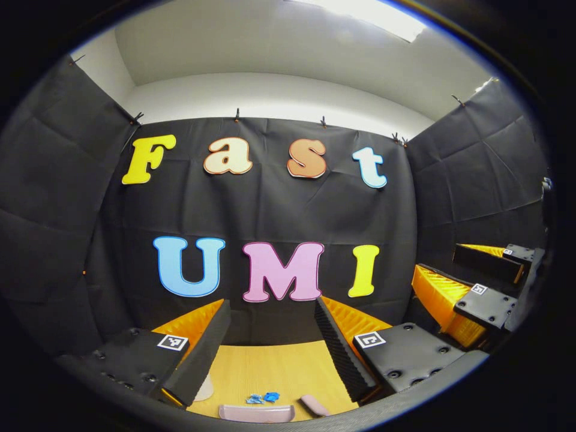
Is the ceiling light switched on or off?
Switched on
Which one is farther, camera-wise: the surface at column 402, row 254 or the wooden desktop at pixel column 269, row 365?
The surface at column 402, row 254 is the farther one.
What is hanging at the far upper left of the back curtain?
A yellow letter F
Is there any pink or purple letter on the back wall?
Yes, the M
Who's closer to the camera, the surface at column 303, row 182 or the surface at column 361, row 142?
The surface at column 303, row 182 is closest.
